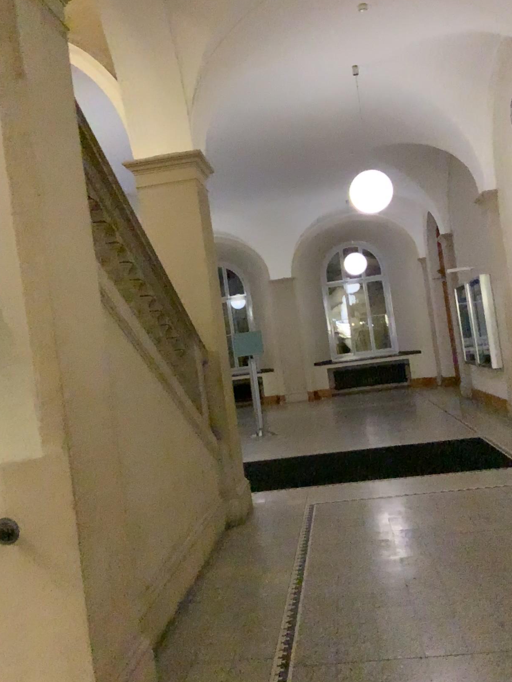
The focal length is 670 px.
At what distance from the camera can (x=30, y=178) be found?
2.61m

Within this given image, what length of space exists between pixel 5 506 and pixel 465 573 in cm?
269

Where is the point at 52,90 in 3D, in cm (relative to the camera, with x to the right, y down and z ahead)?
(-88, -108, 287)

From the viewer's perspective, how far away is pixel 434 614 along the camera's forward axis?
3472 millimetres

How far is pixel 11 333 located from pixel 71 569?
899 mm

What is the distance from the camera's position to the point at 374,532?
16.4 ft

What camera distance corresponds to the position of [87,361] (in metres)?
2.73

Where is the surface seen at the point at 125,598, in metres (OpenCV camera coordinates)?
(-0.56, 1.09, 2.89)

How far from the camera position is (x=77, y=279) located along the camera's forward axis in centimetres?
281

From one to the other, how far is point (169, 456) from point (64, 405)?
196 centimetres

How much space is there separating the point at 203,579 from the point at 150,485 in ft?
2.84

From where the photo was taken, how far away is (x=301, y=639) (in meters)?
3.38

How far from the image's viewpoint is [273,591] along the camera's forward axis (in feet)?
13.3

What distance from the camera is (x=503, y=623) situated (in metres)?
3.27

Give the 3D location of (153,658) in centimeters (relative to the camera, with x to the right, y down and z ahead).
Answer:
(-50, 155, 333)

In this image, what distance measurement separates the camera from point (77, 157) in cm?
304
